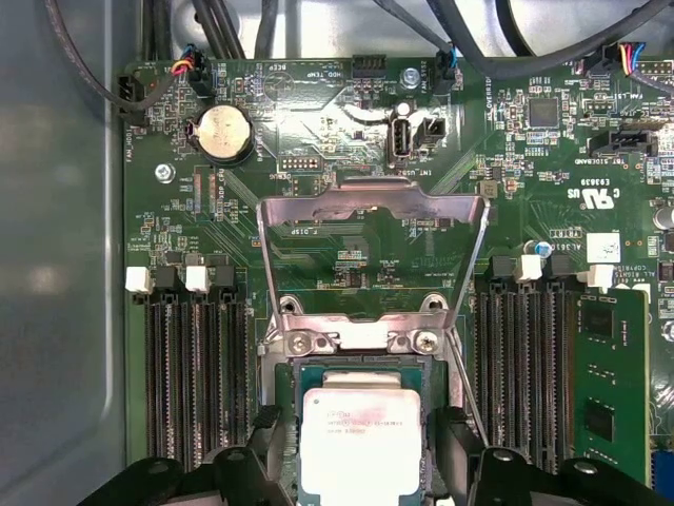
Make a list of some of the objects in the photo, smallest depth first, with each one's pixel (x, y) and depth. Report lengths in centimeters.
- black cable: [580, 51]; 15.2 cm
- metal CPU socket bracket: [422, 332]; 15.3 cm
- black memory slot: [563, 423]; 15.4 cm
- black memory slot: [152, 310]; 15.4 cm
- black memory slot: [549, 323]; 15.5 cm
- black memory slot: [535, 337]; 15.5 cm
- black memory slot: [522, 428]; 15.6 cm
- black memory slot: [510, 366]; 15.6 cm
- black memory slot: [495, 374]; 15.7 cm
- black memory slot: [481, 342]; 15.7 cm
- green computer motherboard: [582, 166]; 16.0 cm
- black cable: [508, 24]; 16.4 cm
- black cable: [206, 20]; 17.0 cm
- black cable: [233, 44]; 17.1 cm
- black cable: [147, 34]; 17.2 cm
- black cable: [263, 43]; 17.3 cm
- black cable: [161, 27]; 17.4 cm

